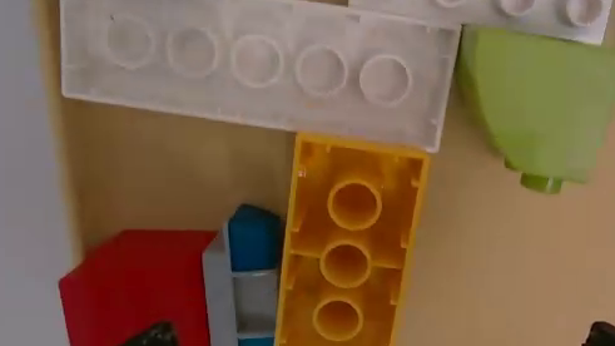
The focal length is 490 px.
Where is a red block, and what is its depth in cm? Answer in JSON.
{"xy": [142, 280], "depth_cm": 12.6}
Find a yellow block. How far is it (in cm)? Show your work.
Location: (356, 189)
Opposite edges: (285, 248), (409, 263)
Size in pixels = √((409 - 285)² + (263 - 248)²) = 125 px
Real size ≈ 3.2 cm
Distance = focal length × real size / size in pixels = 490 × 3.2 / 125 = 12.5 cm
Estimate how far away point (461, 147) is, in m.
0.141
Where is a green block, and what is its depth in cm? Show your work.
Location: (542, 93)
Opposite edges: (521, 171), (546, 37)
Size in pixels = √((546 - 521)² + (171 - 37)²) = 136 px
Real size ≈ 2.9 cm
Distance = focal length × real size / size in pixels = 490 × 2.9 / 136 = 10.4 cm
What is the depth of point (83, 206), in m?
0.146
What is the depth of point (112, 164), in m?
0.143
